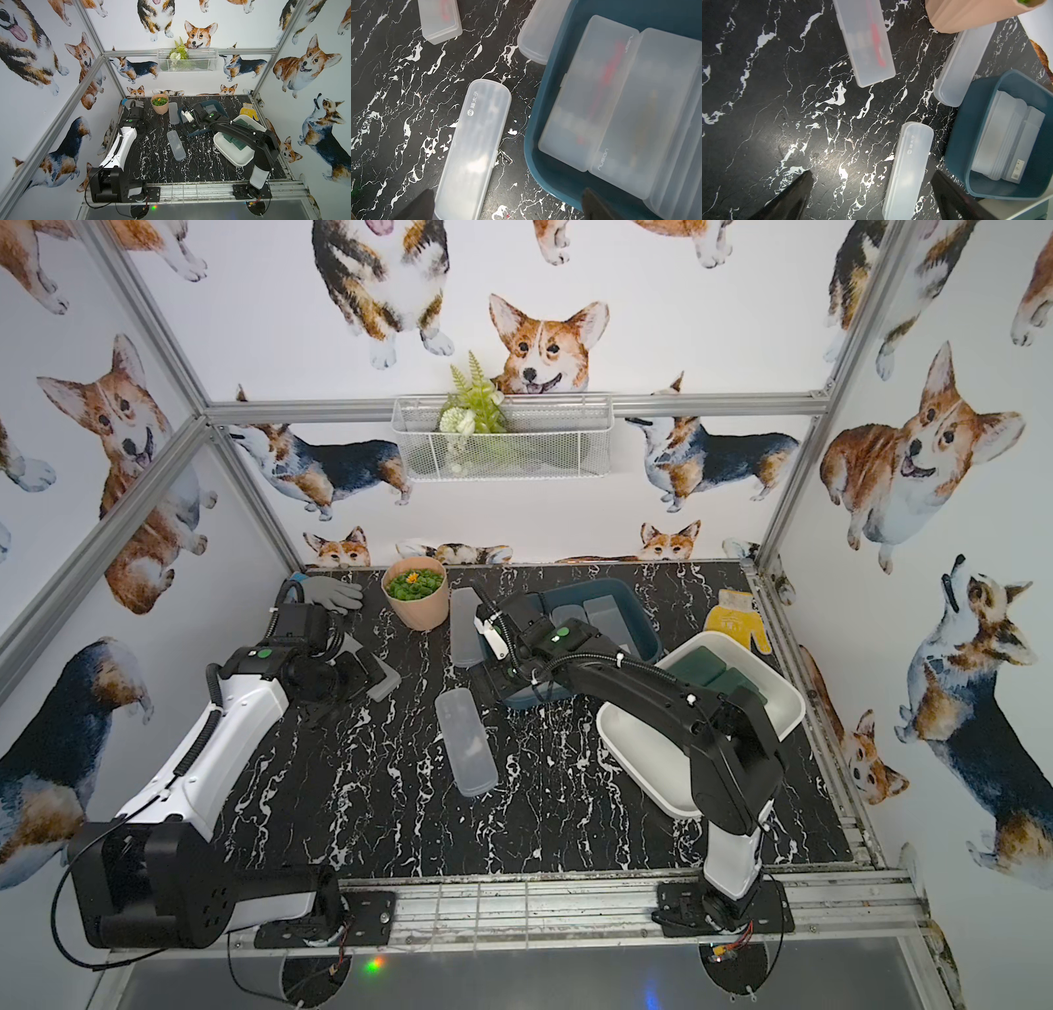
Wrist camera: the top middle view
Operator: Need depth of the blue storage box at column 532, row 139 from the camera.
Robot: ~180 mm
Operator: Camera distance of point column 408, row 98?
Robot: ~271 mm
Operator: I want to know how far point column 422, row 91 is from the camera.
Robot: ~271 mm
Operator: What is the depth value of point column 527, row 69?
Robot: ~266 mm
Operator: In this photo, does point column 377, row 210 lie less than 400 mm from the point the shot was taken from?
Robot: yes
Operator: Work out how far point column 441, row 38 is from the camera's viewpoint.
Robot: ~271 mm
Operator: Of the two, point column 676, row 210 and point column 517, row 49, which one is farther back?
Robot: point column 517, row 49
